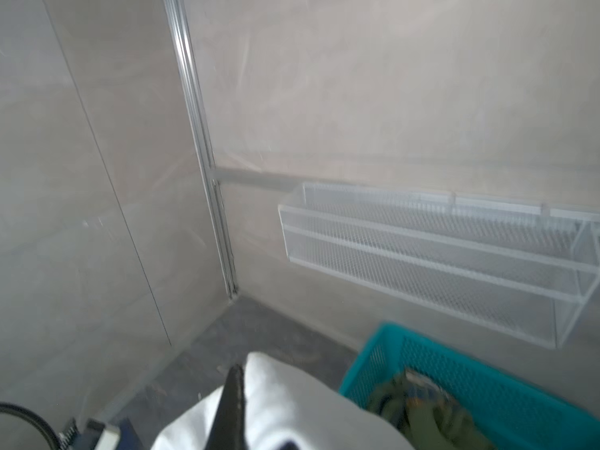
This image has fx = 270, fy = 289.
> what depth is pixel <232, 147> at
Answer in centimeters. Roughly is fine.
74 centimeters.
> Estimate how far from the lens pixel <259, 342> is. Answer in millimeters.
767 millimeters.
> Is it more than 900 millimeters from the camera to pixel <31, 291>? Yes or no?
No.
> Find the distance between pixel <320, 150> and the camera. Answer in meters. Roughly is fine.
0.60 meters.
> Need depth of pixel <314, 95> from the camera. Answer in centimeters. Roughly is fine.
56 centimeters.
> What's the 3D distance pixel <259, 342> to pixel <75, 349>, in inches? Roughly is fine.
18 inches.
